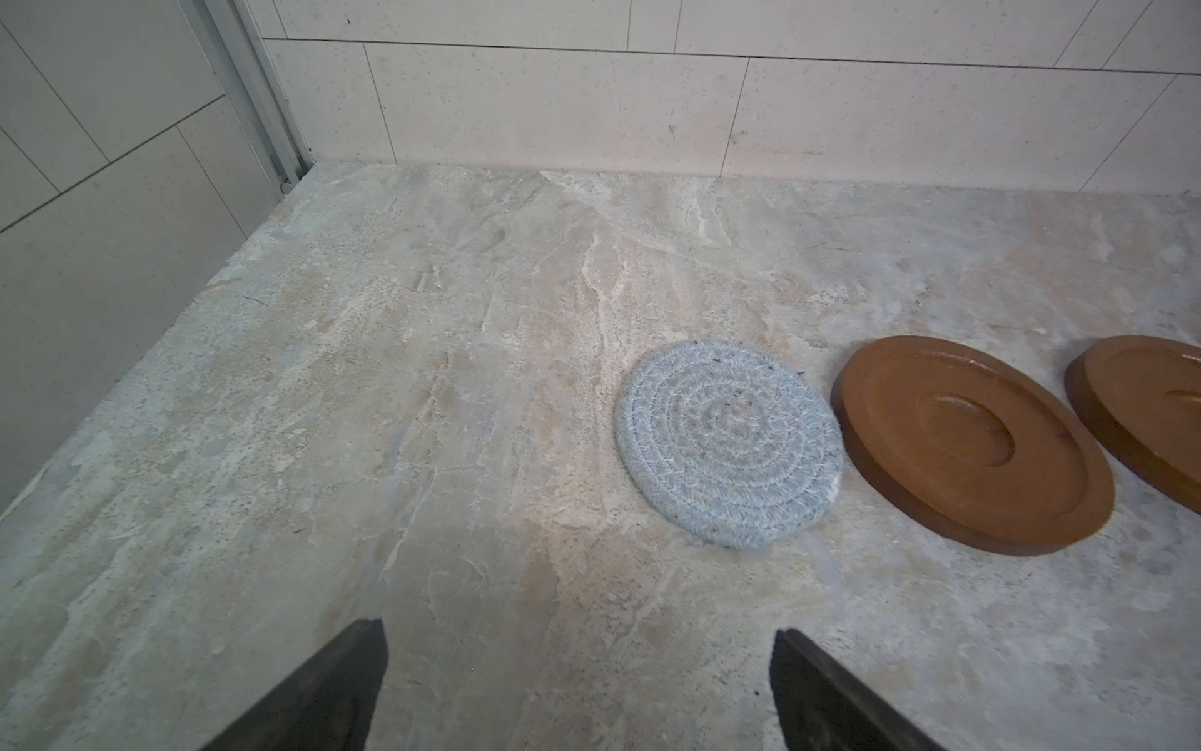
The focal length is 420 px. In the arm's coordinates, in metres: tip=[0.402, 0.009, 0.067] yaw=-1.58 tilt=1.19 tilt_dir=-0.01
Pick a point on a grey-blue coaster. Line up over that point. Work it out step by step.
Grey-blue coaster: pixel (727, 431)
Where the gripper would land: (575, 694)
Error right in the picture ≈ 0.072 m
Error up in the picture ≈ 0.097 m
Picture right, in the arm's axes = (cos(yaw), sin(yaw)) = (cos(-1.58), sin(-1.58)) = (-0.009, -1.000)
Picture up, in the arm's axes = (-sin(yaw), cos(yaw)) = (1.000, -0.009)
Move = error right × picture right + error up × picture up = 0.072 × (-0.009, -1.000) + 0.097 × (1.000, -0.009) = (0.096, -0.073) m
Goal = tip + move = (0.402, 0.009) + (0.096, -0.073) = (0.498, -0.064) m
Distance to move = √(0.096² + (-0.073)²) = 0.121 m
Already lined up (within 0.02 m)? 0.121 ≥ 0.02, so no
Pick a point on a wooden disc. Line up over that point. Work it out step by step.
Wooden disc: pixel (965, 442)
Where the gripper would land: (575, 694)
Error right in the picture ≈ 0.186 m
Error up in the picture ≈ 0.093 m
Picture right, in the arm's axes = (cos(yaw), sin(yaw)) = (cos(-1.58), sin(-1.58)) = (-0.009, -1.000)
Picture up, in the arm's axes = (-sin(yaw), cos(yaw)) = (1.000, -0.009)
Move = error right × picture right + error up × picture up = 0.186 × (-0.009, -1.000) + 0.093 × (1.000, -0.009) = (0.091, -0.187) m
Goal = tip + move = (0.402, 0.009) + (0.091, -0.187) = (0.493, -0.178) m
Distance to move = √(0.091² + (-0.187)²) = 0.208 m
Already lined up (within 0.02 m)? 0.208 ≥ 0.02, so no
